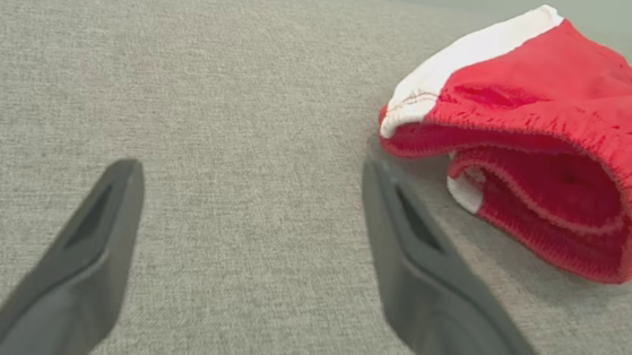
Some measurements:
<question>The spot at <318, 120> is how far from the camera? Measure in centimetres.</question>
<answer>Looks like 27 centimetres.</answer>
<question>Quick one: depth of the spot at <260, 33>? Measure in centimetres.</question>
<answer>About 32 centimetres from the camera.</answer>
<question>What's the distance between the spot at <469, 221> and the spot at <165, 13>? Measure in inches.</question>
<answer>Looks like 8 inches.</answer>
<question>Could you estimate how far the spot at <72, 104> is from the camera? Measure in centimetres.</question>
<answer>The spot at <72, 104> sits about 22 centimetres away.</answer>
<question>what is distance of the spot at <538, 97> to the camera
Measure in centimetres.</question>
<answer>24 centimetres or so.</answer>
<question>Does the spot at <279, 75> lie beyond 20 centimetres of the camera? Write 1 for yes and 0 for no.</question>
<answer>1</answer>
